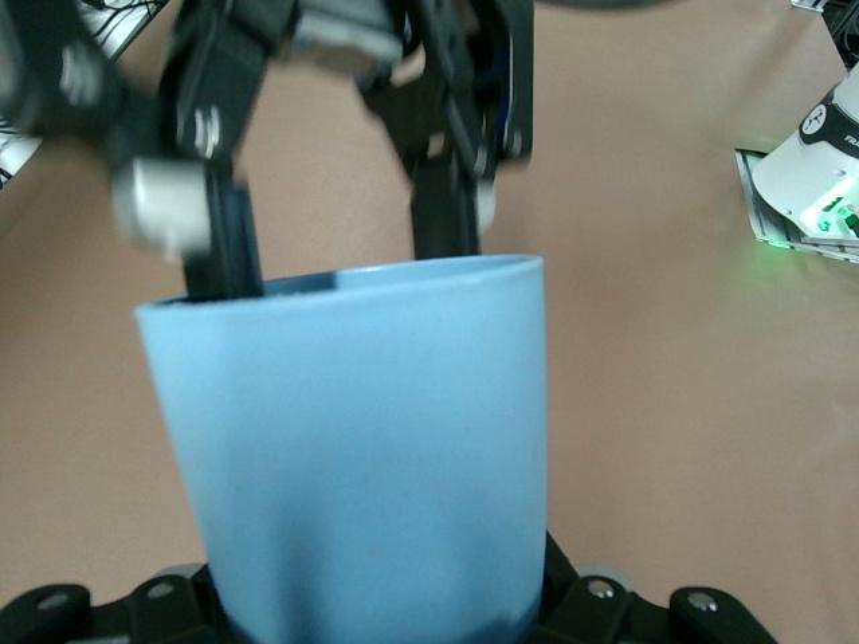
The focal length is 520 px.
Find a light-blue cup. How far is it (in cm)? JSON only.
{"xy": [356, 412], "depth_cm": 7.8}
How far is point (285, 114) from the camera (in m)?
0.699
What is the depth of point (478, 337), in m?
0.083
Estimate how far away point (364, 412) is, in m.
0.078
